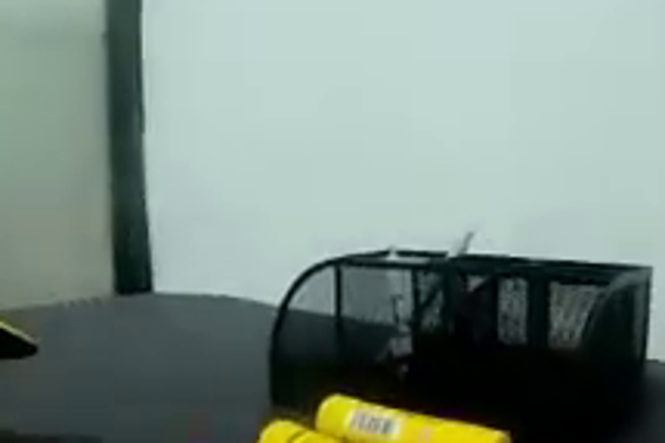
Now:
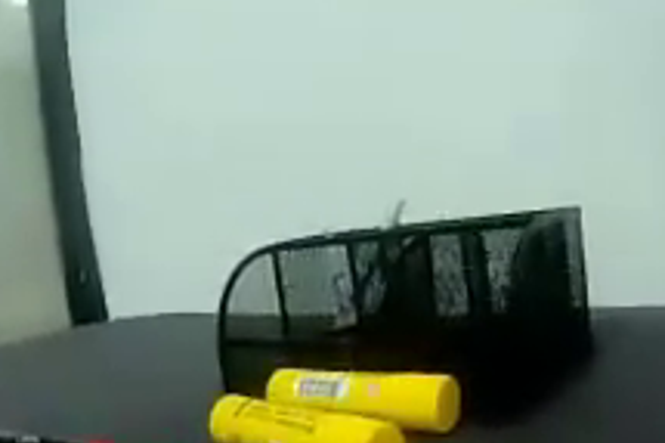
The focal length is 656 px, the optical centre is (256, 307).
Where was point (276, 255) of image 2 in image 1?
[339, 269]
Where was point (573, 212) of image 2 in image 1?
[643, 273]
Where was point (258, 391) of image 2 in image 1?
[308, 414]
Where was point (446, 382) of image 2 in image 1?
[500, 439]
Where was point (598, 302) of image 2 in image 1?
[653, 364]
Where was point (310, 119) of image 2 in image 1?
[383, 120]
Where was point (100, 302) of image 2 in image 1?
[147, 273]
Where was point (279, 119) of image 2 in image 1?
[351, 116]
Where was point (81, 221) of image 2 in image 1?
[136, 189]
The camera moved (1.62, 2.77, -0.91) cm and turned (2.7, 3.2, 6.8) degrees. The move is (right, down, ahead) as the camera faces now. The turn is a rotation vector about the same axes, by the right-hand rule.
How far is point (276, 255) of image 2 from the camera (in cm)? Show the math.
In image 1: (339, 269)
Lens distortion: small
Corrected for the turn = (339, 269) rotated by (-2.7, -3.2, -6.8) degrees = (299, 293)
Parallax in y = 293 − 255 = 38 px
Pixels from centre = 293 − 307 = -14 px
Depth = (focal length × move down − pixels from centre × move ahead) / parallax = (656 × 2.77 − (-14) × (-0.91)) / 38 = (1817.12 − 12.74) / 38 = 1804.38 / 38 = 47.5 cm
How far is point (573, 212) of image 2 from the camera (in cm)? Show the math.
In image 1: (643, 273)
Lens distortion: too large to triangulate
Depth by eye ≈ 37.6 cm
